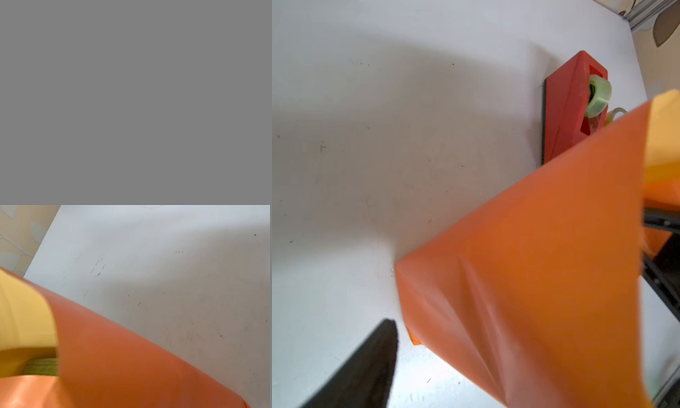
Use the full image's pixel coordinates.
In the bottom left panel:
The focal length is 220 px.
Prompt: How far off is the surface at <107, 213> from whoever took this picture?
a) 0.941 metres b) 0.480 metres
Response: b

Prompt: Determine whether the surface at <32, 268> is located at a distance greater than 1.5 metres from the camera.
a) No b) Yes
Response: a

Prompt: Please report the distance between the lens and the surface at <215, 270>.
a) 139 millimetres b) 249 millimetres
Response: b

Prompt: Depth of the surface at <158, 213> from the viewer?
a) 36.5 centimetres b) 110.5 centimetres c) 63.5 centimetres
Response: a

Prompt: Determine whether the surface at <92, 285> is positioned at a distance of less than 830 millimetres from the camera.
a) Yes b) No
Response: a

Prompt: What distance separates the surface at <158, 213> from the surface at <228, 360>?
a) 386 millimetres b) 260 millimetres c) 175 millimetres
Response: b

